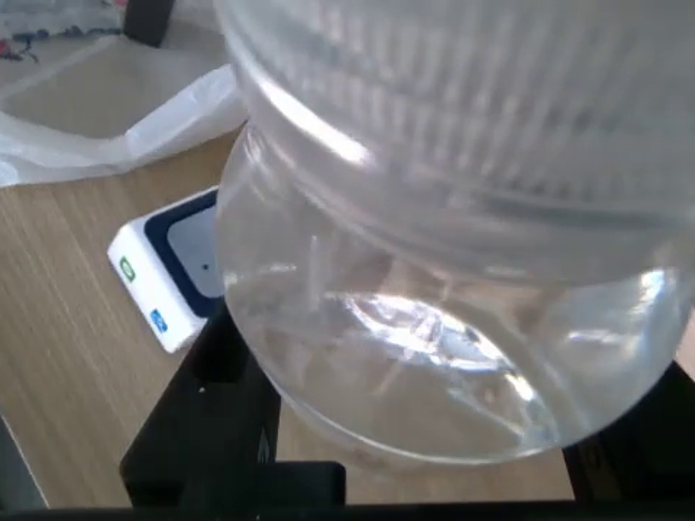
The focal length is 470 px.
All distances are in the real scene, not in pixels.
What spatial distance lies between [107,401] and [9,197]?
0.155m

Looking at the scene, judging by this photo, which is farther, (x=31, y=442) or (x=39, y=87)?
(x=39, y=87)

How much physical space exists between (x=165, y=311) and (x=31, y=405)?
9.6 cm

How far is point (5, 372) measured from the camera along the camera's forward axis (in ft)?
0.970

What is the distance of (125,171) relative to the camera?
356 mm

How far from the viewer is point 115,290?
33.8 cm

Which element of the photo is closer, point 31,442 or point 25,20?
point 31,442

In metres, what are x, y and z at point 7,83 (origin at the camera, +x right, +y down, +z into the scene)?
(-0.248, -0.130, 0.352)

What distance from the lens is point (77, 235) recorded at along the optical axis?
340 millimetres

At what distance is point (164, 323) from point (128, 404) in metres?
0.058

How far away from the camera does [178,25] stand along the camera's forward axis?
1.352ft

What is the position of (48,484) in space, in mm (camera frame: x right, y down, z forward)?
(-178, 134, 287)

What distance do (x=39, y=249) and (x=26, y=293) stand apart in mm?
31

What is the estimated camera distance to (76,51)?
1.254ft

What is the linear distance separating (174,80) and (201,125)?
7.7 centimetres

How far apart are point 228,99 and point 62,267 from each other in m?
0.164

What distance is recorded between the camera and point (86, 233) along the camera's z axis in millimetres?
342

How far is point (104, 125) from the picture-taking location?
37.1 cm

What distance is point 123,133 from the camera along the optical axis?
373 millimetres

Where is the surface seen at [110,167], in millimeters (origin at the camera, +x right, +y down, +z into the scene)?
(-168, -67, 343)
